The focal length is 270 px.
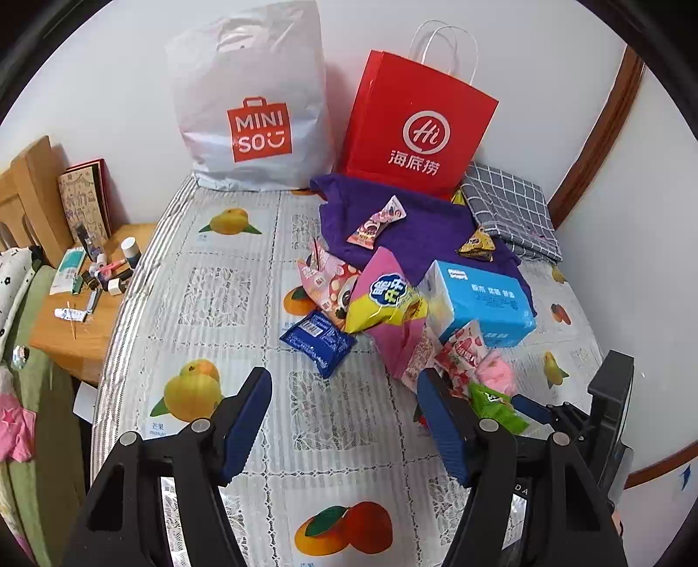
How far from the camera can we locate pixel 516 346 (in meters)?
0.34

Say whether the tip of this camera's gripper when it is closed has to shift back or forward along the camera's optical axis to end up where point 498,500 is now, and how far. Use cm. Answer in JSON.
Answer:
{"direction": "back", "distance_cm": 8.7}

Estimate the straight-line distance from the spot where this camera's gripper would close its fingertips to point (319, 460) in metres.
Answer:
0.12

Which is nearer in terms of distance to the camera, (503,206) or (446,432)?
(446,432)

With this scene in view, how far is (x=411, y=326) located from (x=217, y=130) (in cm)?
38.3

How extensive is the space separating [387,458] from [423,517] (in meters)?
0.07

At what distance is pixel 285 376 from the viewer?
0.790 feet

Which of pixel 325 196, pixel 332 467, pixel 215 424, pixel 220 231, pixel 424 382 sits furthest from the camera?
pixel 325 196

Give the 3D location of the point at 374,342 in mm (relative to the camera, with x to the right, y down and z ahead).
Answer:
(32, 43, 286)

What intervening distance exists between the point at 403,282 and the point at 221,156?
1.074 ft

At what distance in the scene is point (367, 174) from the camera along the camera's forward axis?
439 mm

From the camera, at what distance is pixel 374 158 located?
41.4cm

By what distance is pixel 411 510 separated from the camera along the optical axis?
7.23 inches

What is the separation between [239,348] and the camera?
0.24 metres

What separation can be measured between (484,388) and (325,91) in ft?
1.38

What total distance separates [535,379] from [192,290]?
18.46 inches

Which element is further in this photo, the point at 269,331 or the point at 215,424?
the point at 269,331

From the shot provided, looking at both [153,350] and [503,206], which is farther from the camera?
[503,206]

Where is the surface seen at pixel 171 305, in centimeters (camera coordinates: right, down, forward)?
(-18.8, 0.2, 25.0)

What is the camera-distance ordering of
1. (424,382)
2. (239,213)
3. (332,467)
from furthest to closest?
(239,213) → (332,467) → (424,382)

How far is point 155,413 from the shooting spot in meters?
0.18

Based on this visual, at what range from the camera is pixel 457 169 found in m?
0.43

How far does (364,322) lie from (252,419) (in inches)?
7.02

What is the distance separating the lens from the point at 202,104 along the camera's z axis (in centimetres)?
26.1

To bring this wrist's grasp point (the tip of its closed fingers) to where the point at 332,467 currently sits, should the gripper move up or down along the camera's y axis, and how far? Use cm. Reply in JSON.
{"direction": "down", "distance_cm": 10.6}

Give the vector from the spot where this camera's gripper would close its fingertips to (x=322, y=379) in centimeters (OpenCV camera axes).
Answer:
(-2.0, 3.9, 11.8)

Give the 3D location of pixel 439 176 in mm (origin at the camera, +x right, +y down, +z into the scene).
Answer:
(178, -238, 443)
